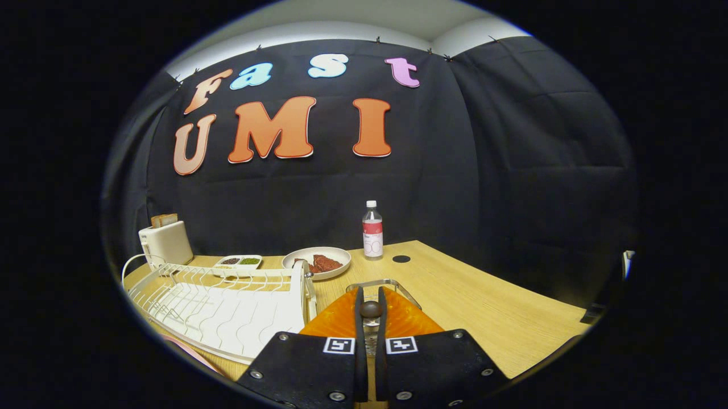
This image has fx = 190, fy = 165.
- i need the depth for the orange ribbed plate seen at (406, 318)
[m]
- 0.091 m
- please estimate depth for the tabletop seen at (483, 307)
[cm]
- 23.2 cm
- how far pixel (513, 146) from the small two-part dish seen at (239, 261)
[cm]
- 116.5 cm
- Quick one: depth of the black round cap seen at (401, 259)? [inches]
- 21.1 in
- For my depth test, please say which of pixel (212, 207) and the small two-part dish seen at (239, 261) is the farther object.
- pixel (212, 207)
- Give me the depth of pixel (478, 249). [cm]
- 79.9 cm
